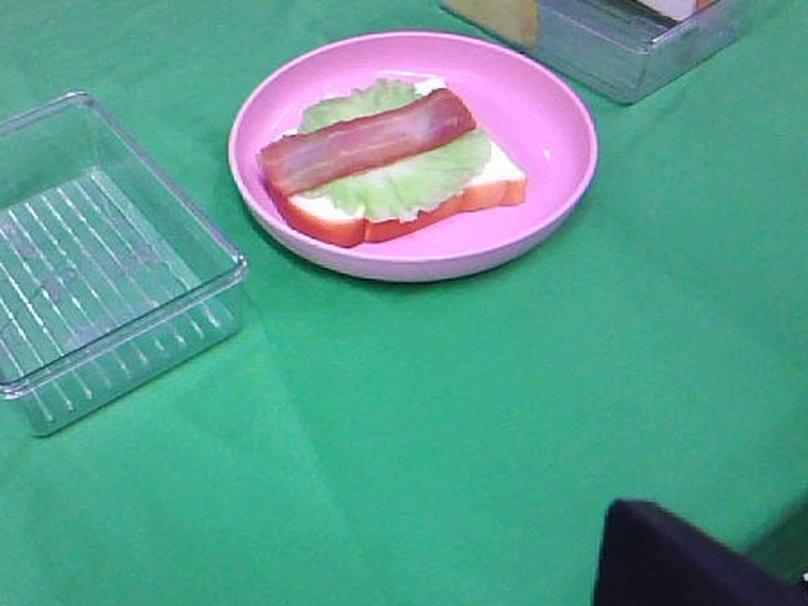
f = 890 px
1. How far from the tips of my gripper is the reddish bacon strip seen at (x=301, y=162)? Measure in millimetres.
About 413 mm.
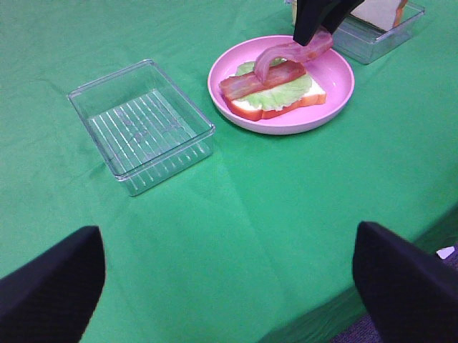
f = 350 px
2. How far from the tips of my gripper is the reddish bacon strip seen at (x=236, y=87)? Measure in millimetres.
About 413 mm.
